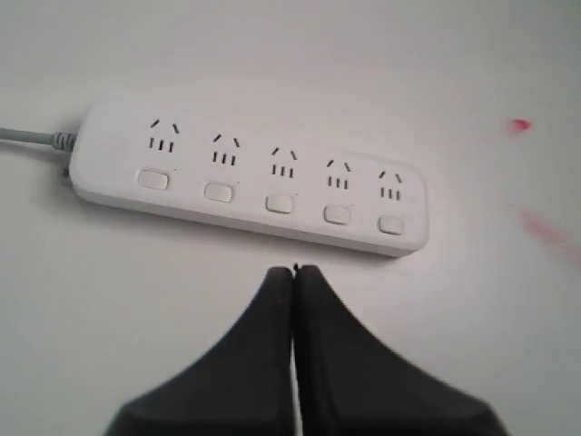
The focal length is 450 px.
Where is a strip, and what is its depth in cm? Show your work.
Location: (249, 176)
Edges: (74, 143), (428, 208)
Apparent size = √((428 − 74)² + (208 − 143)²) = 360 px
Real size ≈ 23.8 cm
Distance from the camera = focal length × real size / apparent size = 450 × 23.8 / 360 = 29.8 cm
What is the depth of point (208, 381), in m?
0.065
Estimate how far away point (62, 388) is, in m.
0.254
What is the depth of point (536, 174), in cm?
39.6
